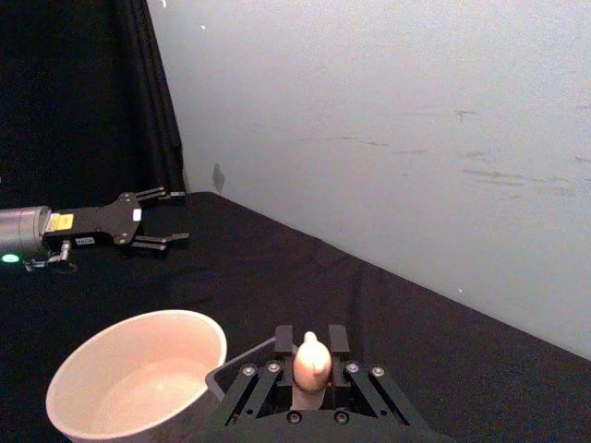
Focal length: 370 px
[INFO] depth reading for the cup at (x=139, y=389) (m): 0.33
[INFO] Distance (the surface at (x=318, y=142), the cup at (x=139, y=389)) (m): 0.40
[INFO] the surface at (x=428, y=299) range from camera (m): 0.44
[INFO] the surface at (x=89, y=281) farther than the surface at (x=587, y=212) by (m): 0.25
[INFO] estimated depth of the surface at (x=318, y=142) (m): 0.57
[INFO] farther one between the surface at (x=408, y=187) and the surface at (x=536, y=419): surface at (x=408, y=187)
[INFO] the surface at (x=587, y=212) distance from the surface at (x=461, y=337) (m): 0.16
